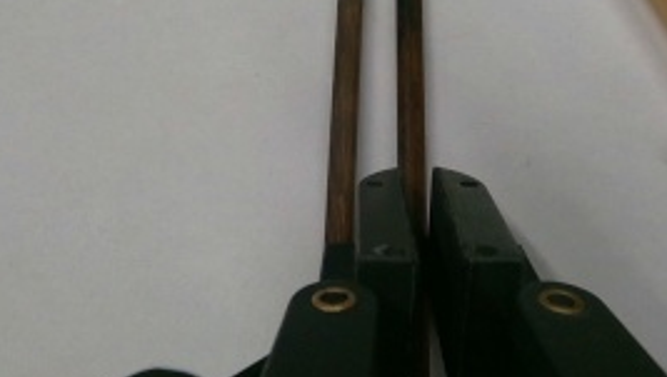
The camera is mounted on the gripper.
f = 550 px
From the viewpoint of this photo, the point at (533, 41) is 12.8 centimetres away.
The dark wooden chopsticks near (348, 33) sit 13.3 centimetres from the camera.
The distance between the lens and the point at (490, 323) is 7.0 centimetres.
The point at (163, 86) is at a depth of 13.4 centimetres.
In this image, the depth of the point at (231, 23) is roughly 14.0 centimetres.
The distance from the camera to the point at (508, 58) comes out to 12.7 centimetres.
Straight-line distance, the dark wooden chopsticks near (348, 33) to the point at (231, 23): 3.1 centimetres.
